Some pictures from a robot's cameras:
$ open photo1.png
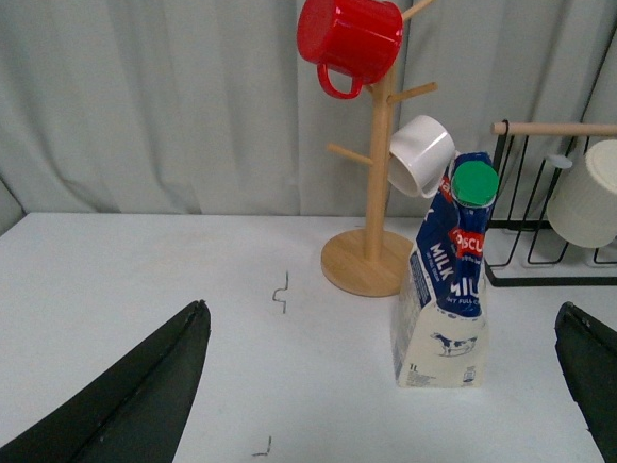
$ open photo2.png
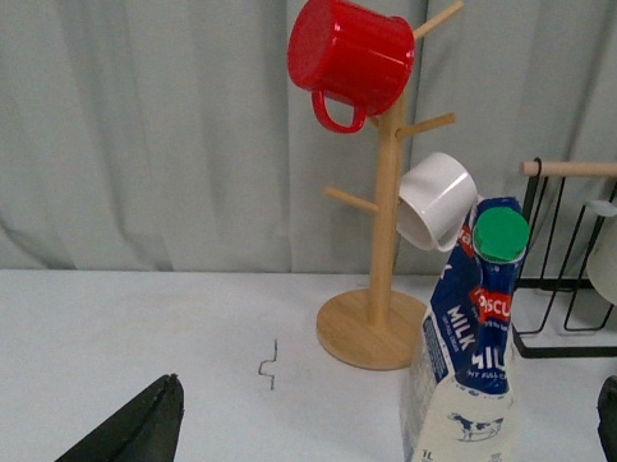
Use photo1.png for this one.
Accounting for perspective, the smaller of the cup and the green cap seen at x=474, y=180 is the green cap.
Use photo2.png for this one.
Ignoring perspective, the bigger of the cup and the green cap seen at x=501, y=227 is the cup.
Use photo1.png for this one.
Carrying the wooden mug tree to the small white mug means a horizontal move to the right in the frame.
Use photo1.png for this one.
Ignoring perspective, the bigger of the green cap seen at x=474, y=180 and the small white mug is the small white mug.
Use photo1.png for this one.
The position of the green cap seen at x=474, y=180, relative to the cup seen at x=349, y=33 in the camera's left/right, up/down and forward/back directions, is 8.4 cm right, 12.4 cm down and 5.4 cm back.
